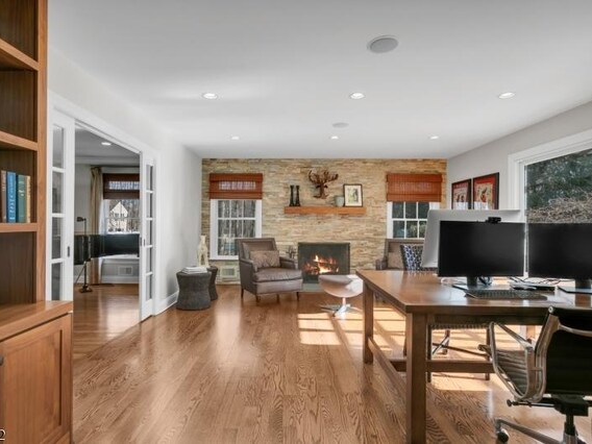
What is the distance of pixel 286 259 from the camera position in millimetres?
5806

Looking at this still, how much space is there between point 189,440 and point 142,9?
97.8 inches

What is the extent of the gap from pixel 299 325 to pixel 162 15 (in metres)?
3.32

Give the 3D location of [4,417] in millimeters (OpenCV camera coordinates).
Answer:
(-1141, 765, 1304)

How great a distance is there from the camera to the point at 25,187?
5.44 feet

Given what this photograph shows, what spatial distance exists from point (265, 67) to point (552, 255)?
2428mm

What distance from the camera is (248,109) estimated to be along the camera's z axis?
3.78 m

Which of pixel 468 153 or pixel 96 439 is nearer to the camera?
pixel 96 439

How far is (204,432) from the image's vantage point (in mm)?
1959

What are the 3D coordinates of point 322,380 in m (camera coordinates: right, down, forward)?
(0.20, 1.21, 2.64)

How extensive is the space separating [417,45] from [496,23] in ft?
1.53

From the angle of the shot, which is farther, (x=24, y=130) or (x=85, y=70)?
(x=85, y=70)

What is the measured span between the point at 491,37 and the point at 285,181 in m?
4.60

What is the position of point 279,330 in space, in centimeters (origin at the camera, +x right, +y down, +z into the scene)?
(-19, 122, 387)

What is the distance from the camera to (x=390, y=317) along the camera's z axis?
4.57m

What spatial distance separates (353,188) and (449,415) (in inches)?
190

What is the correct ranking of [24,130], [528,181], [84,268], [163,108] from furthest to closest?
1. [84,268]
2. [528,181]
3. [163,108]
4. [24,130]

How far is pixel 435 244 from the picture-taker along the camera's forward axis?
8.83ft

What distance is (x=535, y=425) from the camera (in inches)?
83.9

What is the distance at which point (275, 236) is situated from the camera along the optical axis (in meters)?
6.66

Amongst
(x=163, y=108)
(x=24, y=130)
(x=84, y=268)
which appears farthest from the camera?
(x=84, y=268)

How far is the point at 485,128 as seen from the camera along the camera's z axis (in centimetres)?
462

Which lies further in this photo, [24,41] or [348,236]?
[348,236]
